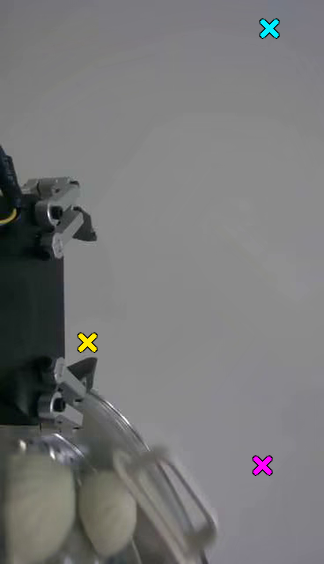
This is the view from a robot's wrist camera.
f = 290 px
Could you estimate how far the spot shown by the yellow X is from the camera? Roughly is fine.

The camera is 59 cm from the spot shown by the yellow X.

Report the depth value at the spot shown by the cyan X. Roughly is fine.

Depth: 62 cm.

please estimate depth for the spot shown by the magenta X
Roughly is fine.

58 cm, roughly.

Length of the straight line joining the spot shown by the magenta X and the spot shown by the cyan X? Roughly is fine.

Roughly 92 cm in a straight line.

